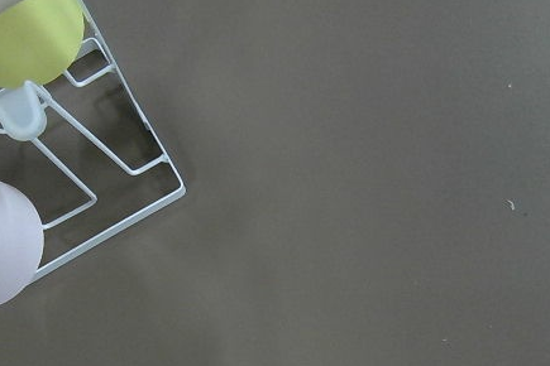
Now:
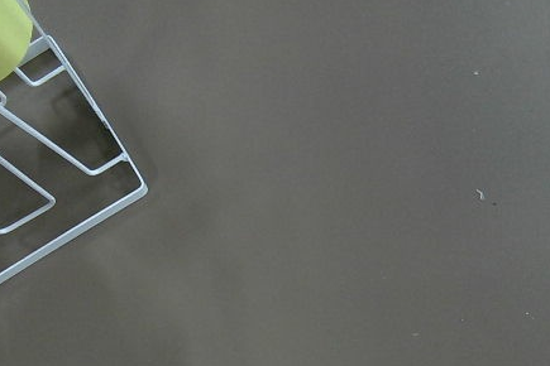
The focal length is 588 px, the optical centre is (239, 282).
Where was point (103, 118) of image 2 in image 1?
[144, 119]
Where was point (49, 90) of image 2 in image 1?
[93, 91]
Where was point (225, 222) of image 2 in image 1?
[261, 225]
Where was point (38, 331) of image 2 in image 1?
[76, 325]
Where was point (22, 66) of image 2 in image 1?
[69, 67]
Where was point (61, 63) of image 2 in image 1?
[107, 64]
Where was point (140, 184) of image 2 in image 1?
[180, 185]
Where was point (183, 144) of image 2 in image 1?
[222, 147]
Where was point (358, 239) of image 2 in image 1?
[391, 244]
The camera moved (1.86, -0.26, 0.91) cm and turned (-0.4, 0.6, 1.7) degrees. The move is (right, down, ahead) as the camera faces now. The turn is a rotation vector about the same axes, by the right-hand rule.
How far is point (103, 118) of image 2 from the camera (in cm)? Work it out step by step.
Match in image 1: (144, 119)
Lens distortion: small
With the camera's turn undone = (144, 119) rotated by (0.4, -0.6, -1.7) degrees = (133, 117)
Parallax in x = 133 - 103 = 30 px
Pixels from centre = 133 - 239 = -106 px
Depth = (focal length · move right - pixels from centre · move ahead) / parallax = (588 · 1.86 - (-106) · 0.91) / 30 = (1093.68 - (-96.46)) / 30 = 1190.14 / 30 = 39.7 cm
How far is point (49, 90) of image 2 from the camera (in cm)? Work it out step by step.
Match in image 1: (93, 91)
Lens distortion: small
With the camera's turn undone = (93, 91) rotated by (0.4, -0.6, -1.7) degrees = (80, 90)
Parallax in x = 80 - 49 = 31 px
Pixels from centre = 80 - 239 = -159 px
Depth = (focal length · move right - pixels from centre · move ahead) / parallax = (588 · 1.86 - (-159) · 0.91) / 31 = (1093.68 - (-144.69)) / 31 = 1238.37 / 31 = 39.9 cm
